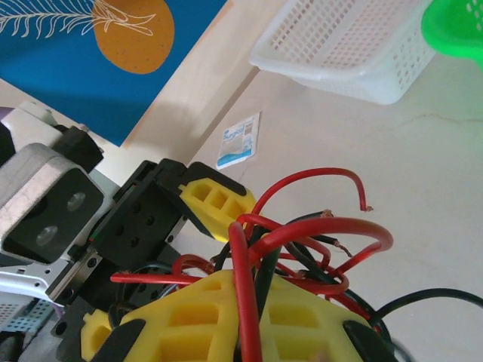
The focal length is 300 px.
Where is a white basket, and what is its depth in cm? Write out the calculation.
Position in the image: (363, 49)
Edge pixels: (252, 52), (432, 52)
Size in pixels = 432 − 252 = 180 px
Physical size ≈ 24.9 cm
Distance from the camera = focal length × physical size / size in pixels = 300 × 24.9 / 180 = 41.5 cm
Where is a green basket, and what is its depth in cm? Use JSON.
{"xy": [451, 26], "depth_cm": 26.5}
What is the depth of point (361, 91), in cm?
36.3
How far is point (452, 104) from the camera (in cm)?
31.5
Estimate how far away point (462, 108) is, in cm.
30.6
